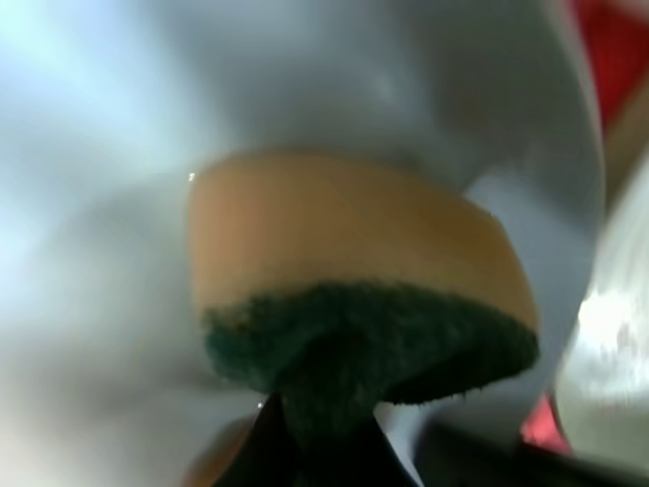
> camera to pixel (303, 195) distance pls
Answer in metres.
0.088m
> How much distance separates the camera from pixel (357, 102)? Answer in metres.
0.086m
> Let me know how far beyond pixel (88, 225) pixel (632, 149) sits along the viewing direction. Answer in metres.
0.031m
> Camera distance of pixel (288, 114)? Answer in metres.
0.083m
> Along the viewing direction, how far away is pixel (346, 96)? Answer in metres.
0.085m
> What's the camera's distance to pixel (237, 238)? Answer in metres.
0.086m
> Now find how far pixel (346, 96) is from pixel (357, 102). Answer in metres.
0.003m
